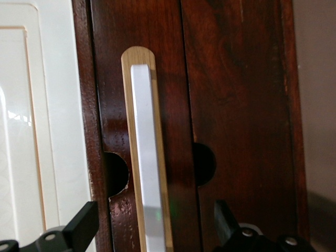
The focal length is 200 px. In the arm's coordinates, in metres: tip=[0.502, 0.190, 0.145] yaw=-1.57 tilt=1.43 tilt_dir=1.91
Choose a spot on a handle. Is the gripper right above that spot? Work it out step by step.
Handle: at (147, 157)
Spot straight below the gripper: (319, 172)
Offset right in the picture ≈ -0.005 m
Offset up in the picture ≈ 0.034 m
Picture right, in the arm's axes = (cos(yaw), sin(yaw)) = (cos(-1.57), sin(-1.57)) = (0.001, -1.000)
Picture up, in the arm's axes = (-sin(yaw), cos(yaw)) = (1.000, 0.001)
Move = offset right × picture right + offset up × picture up = -0.005 × (0.001, -1.000) + 0.034 × (1.000, 0.001) = (0.034, 0.005) m
New position = tip + move = (0.502, 0.190) + (0.034, 0.005) = (0.536, 0.195) m
Length of the move = √(0.034² + 0.005²) = 0.034 m
Lined up (within 0.02 m)? 0.034 ≥ 0.02, so no
